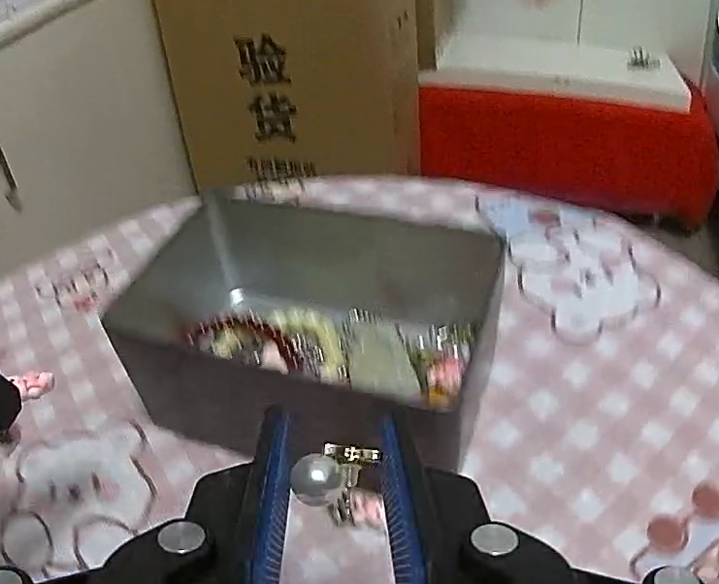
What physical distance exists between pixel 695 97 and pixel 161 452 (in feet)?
5.219

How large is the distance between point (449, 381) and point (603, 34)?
5.122 feet

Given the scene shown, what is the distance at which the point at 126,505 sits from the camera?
0.231 metres

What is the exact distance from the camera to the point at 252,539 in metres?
0.075

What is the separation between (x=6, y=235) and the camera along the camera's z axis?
80.9 cm

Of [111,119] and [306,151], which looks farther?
[306,151]

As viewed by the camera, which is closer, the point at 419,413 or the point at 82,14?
the point at 419,413

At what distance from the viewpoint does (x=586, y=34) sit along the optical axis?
58.44 inches

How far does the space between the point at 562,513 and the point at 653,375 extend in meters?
0.087

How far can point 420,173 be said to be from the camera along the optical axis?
1.497 m

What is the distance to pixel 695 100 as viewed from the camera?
131.2cm

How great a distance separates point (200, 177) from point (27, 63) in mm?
527

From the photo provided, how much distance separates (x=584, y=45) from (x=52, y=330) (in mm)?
1583

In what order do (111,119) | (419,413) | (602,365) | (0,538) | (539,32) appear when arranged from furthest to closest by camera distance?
(539,32), (111,119), (602,365), (0,538), (419,413)

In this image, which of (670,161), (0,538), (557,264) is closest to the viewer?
(0,538)

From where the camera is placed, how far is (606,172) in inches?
53.96

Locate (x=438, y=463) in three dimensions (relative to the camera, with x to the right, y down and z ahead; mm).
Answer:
(28, 60, 202)

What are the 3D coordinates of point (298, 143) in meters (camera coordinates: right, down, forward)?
(-0.119, -0.294, 1.154)

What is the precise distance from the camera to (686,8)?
133.6 centimetres

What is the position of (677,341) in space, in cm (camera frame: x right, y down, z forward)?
(16.0, 2.6, 27.0)

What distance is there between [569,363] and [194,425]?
0.173 meters

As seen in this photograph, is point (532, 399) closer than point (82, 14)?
Yes

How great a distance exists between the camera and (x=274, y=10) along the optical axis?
38.18 inches
